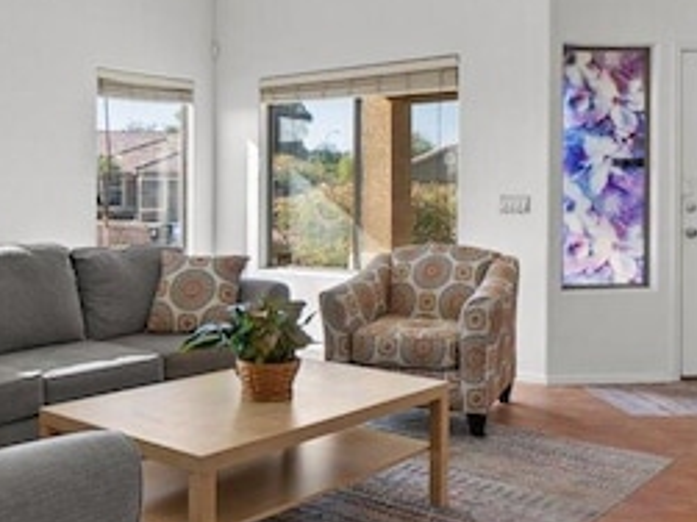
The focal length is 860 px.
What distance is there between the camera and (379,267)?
15.1ft

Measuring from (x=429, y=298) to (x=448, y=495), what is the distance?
1.51 metres

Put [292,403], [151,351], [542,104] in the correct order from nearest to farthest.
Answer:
[292,403] → [151,351] → [542,104]

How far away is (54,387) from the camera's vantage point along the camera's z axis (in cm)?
344

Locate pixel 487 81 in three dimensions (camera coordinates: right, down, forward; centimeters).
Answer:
(84, -108, 508)

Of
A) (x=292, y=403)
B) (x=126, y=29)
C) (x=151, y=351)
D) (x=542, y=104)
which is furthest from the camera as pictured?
(x=126, y=29)

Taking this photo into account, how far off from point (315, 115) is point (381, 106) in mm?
563

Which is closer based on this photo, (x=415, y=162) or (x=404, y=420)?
(x=404, y=420)

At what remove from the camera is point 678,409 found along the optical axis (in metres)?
4.43

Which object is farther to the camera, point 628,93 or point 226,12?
point 226,12

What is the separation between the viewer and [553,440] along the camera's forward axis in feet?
12.7

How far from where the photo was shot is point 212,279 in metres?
4.42

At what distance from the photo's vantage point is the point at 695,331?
17.0 feet

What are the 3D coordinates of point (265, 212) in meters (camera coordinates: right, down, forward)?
(-0.62, -0.37, 6.38)

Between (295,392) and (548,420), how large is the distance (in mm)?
1741

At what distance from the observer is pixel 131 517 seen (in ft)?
5.27

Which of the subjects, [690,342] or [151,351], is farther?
[690,342]

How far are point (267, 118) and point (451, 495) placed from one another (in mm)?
3768

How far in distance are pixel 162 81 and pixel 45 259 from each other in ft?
7.86

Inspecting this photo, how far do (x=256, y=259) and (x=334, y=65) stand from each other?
1.57 meters

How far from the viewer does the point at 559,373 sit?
4.99 m

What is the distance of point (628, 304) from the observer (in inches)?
201

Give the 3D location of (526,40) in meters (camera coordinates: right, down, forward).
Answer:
(1.03, -1.29, 4.90)
